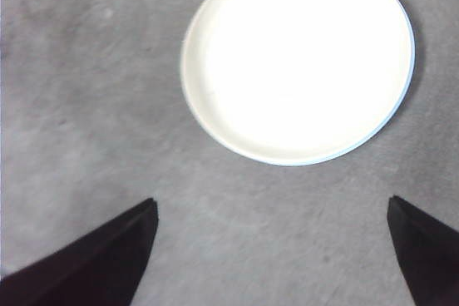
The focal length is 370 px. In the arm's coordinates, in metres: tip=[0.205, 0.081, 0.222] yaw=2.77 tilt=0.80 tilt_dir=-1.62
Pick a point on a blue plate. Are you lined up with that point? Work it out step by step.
Blue plate: pixel (407, 66)
Spot straight below the gripper: (349, 245)
Offset right in the picture ≈ 0.060 m
Offset up in the picture ≈ 0.140 m
Picture right, in the arm's axes = (cos(yaw), sin(yaw)) = (cos(2.77), sin(2.77)) = (-0.932, 0.363)
Picture up, in the arm's axes = (-sin(yaw), cos(yaw)) = (-0.363, -0.932)
Move = offset right × picture right + offset up × picture up = 0.060 × (-0.932, 0.363) + 0.140 × (-0.363, -0.932) = (-0.107, -0.109) m
Goal = tip + move = (0.205, 0.081) + (-0.107, -0.109) = (0.098, -0.028) m
Distance to move = √((-0.107)² + (-0.109)²) = 0.153 m
Lined up (within 0.02 m)? 0.153 ≥ 0.02, so no
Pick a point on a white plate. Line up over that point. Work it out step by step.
White plate: pixel (298, 56)
Spot straight below the gripper: (349, 245)
Offset right in the picture ≈ -0.035 m
Offset up in the picture ≈ 0.171 m
Picture right, in the arm's axes = (cos(yaw), sin(yaw)) = (cos(2.77), sin(2.77)) = (-0.932, 0.363)
Picture up, in the arm's axes = (-sin(yaw), cos(yaw)) = (-0.363, -0.932)
Move = offset right × picture right + offset up × picture up = -0.035 × (-0.932, 0.363) + 0.171 × (-0.363, -0.932) = (-0.029, -0.172) m
Goal = tip + move = (0.205, 0.081) + (-0.029, -0.172) = (0.176, -0.091) m
Distance to move = √((-0.029)² + (-0.172)²) = 0.174 m
Lined up already (within 0.02 m)? 0.174 ≥ 0.02, so no
